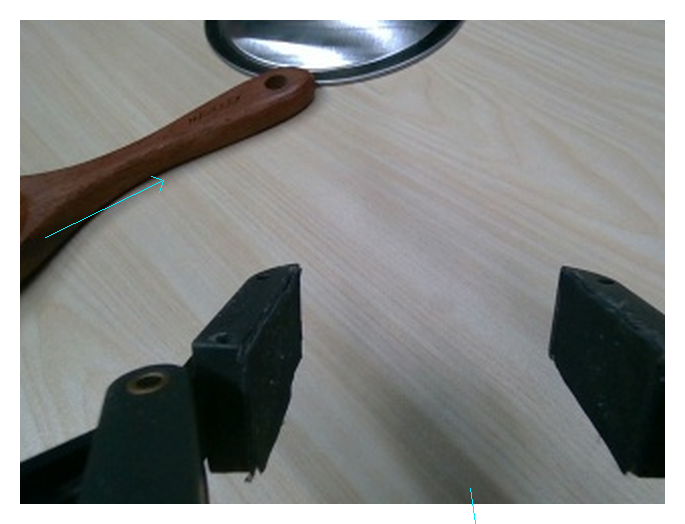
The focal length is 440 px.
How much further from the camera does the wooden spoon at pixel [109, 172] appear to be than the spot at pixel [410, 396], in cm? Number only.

5.1

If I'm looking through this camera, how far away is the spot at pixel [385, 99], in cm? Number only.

20.1

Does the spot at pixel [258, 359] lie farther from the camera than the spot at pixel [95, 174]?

no

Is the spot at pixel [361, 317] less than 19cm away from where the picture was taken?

yes

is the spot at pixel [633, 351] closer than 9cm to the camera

yes

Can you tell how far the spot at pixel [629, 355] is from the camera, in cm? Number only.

6.6

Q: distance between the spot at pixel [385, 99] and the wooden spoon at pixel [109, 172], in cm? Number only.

12.0

